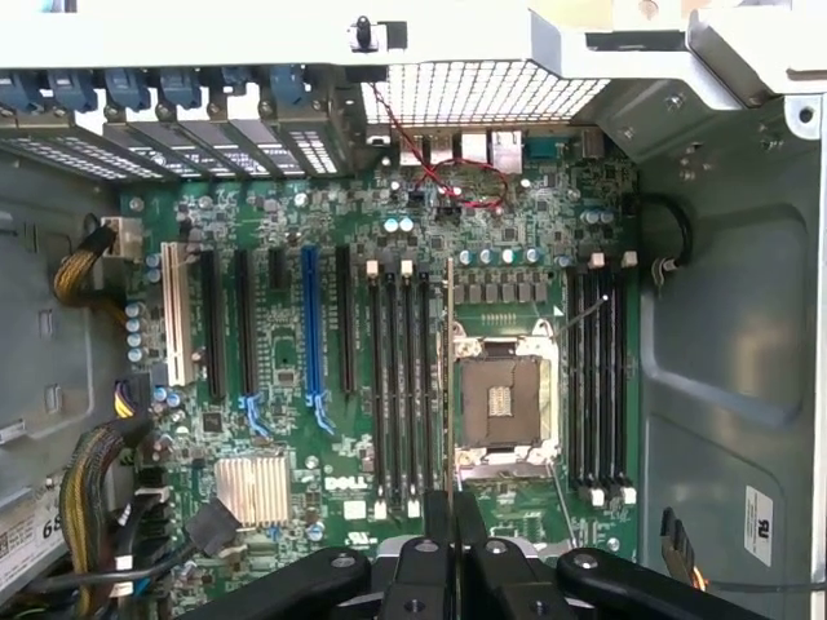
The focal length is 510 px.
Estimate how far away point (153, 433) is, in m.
0.32
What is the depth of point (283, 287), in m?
0.31
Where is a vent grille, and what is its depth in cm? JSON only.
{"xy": [498, 91], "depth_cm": 22.1}
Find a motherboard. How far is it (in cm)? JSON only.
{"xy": [291, 348], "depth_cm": 32.3}
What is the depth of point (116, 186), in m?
0.31
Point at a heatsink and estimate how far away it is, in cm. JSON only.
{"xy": [252, 488], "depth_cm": 32.1}
